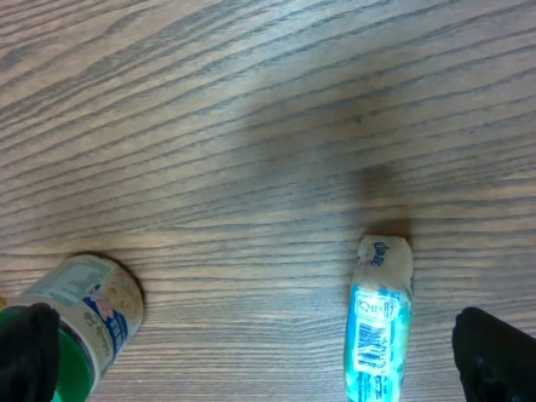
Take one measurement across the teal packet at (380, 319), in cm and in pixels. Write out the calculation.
Actual size ≈ 2.6 cm
Edges: (349, 316), (410, 323)
Size in pixels = √((410 − 349)² + (323 − 316)²) = 61 px
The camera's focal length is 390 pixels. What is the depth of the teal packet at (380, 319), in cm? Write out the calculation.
Depth = focal length × actual size / size in pixels = 390 × 2.6 / 61 = 16.6 cm
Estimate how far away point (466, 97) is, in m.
0.184
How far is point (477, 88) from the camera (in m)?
0.182
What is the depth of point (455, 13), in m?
0.174
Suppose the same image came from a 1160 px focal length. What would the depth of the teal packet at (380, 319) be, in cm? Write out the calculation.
Depth = focal length × actual size / size in pixels = 1160 × 2.6 / 61 = 49.4 cm
